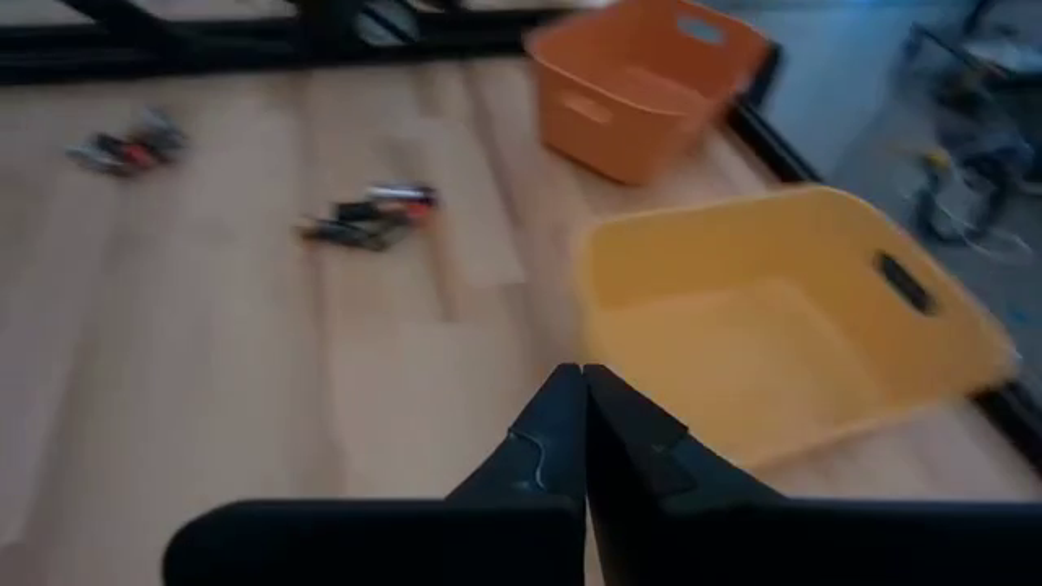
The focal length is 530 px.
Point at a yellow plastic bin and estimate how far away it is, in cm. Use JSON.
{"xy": [779, 318], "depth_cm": 36.1}
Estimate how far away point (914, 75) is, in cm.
243.5
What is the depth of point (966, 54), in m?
2.324
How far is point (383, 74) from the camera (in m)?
0.516
